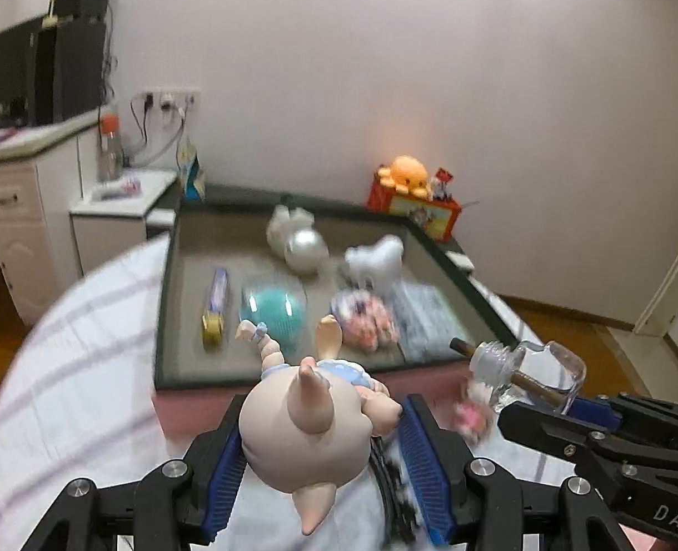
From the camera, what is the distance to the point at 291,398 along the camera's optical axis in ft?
0.28

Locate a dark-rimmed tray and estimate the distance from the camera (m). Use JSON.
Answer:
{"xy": [164, 309], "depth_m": 0.209}

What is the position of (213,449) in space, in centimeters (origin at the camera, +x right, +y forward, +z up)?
(-3.3, 7.8, -4.6)

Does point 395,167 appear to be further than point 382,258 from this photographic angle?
Yes

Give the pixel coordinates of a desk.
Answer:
[0, 170]

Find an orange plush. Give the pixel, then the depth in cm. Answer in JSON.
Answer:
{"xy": [408, 173], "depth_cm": 117.1}

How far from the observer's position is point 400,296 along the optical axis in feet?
1.01

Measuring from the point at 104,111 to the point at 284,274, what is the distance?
120.4 cm

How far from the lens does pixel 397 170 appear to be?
3.886ft

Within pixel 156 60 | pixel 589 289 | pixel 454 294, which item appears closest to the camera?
pixel 454 294

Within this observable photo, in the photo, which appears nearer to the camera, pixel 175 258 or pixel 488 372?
pixel 488 372

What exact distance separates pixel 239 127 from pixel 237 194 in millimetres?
267

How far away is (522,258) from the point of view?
1692mm

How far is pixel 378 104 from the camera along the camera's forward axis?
120.4 centimetres

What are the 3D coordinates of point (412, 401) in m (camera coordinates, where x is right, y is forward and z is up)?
(0.024, 0.104, -0.040)

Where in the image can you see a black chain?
[397, 504]

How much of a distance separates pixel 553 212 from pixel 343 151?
3.769 feet

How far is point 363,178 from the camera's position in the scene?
137.3 cm

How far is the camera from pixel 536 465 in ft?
0.72

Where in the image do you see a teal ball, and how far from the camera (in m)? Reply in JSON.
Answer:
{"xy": [272, 312], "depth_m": 0.255}

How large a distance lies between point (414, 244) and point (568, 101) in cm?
150.9

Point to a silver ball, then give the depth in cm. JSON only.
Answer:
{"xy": [305, 248], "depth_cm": 33.6}

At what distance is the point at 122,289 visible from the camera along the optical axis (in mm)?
275
